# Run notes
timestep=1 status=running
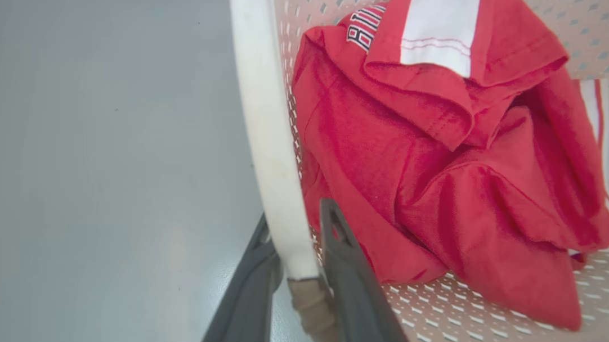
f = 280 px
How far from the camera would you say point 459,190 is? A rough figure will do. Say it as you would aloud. fifteen centimetres
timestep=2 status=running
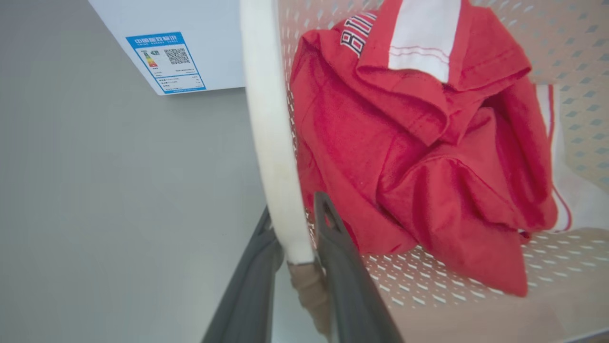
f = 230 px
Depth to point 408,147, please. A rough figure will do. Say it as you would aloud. fifteen centimetres
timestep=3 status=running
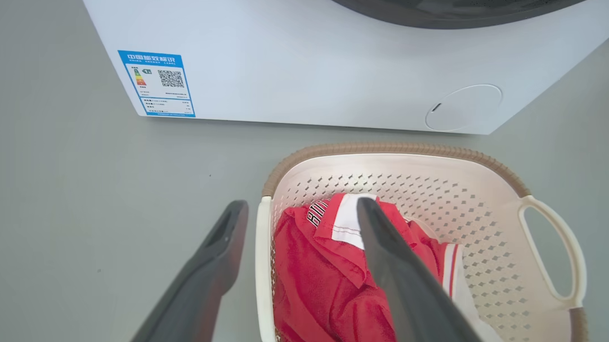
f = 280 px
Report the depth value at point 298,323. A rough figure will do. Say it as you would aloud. twenty-nine centimetres
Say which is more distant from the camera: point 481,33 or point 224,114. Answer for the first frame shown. point 224,114
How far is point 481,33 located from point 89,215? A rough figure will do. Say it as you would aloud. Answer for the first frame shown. twenty-nine centimetres
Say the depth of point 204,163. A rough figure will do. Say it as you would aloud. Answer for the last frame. forty-one centimetres
